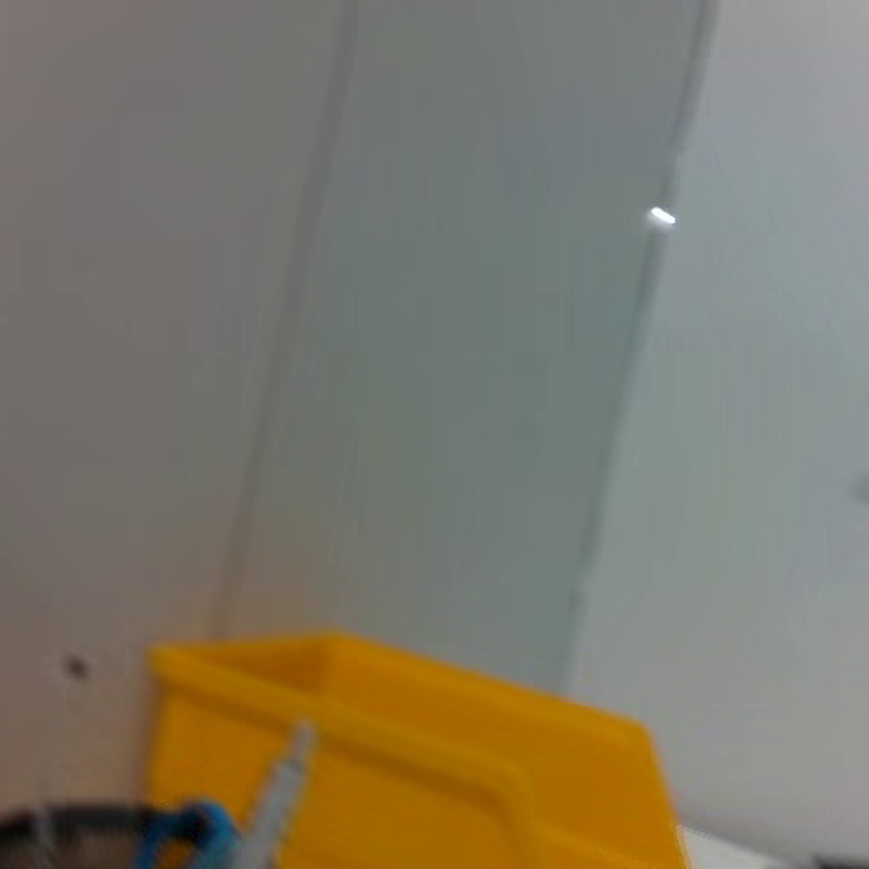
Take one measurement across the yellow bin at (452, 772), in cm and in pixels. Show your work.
True size ≈ 22.4 cm
Edge pixels: (152, 756), (652, 756)
Size in the image = 652 − 152 = 500 px
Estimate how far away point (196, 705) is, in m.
0.480
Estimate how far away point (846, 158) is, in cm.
81.4
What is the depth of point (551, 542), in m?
0.817
